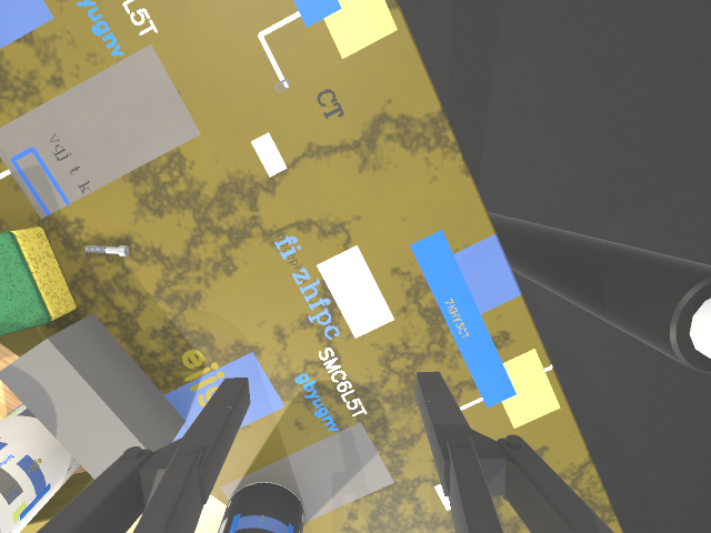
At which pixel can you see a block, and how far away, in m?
[92,395], 0.307 m

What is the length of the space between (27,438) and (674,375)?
5.213ft

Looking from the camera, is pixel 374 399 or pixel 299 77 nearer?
pixel 299 77

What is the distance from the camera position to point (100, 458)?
1.044ft

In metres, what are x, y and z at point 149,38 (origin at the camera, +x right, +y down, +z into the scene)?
(-0.153, -0.169, 0.310)

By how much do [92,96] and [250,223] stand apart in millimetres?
150

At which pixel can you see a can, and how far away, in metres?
(29,468), 0.304 metres

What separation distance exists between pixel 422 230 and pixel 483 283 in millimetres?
71

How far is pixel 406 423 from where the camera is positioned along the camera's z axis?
1.255 feet

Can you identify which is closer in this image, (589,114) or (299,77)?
(299,77)

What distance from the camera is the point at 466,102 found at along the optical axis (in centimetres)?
110.6

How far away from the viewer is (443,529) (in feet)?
1.34

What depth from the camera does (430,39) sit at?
107.1 centimetres

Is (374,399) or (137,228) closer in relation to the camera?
(137,228)

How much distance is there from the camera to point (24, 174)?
32.7cm

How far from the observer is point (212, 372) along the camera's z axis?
1.203 ft

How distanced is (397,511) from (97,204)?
383 mm

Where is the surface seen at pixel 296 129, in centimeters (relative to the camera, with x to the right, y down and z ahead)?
(-4.6, -10.7, 32.6)

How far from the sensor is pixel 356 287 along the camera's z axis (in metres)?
0.35

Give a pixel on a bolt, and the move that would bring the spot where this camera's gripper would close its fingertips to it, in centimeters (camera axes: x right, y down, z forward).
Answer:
(110, 250), offset (-18.7, -6.1, 17.0)
